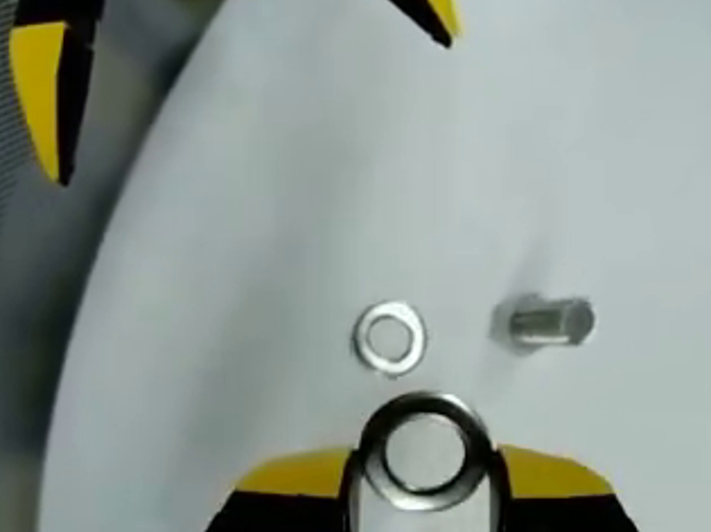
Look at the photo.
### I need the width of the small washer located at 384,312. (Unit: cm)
3.5 cm wide.

